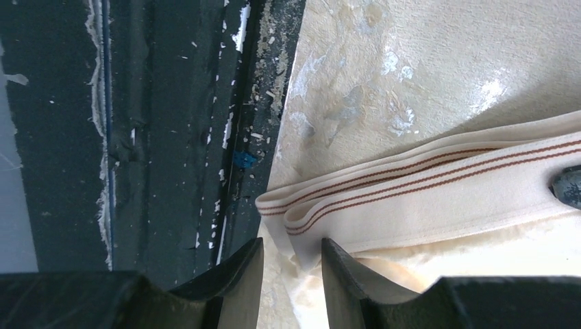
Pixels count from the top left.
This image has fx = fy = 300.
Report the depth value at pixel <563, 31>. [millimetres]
approx. 110mm

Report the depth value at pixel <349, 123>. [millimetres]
approx. 135mm

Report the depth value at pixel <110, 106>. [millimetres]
approx. 141mm

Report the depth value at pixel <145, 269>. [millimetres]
approx. 184mm

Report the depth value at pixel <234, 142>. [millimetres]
approx. 147mm

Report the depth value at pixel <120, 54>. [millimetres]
approx. 130mm

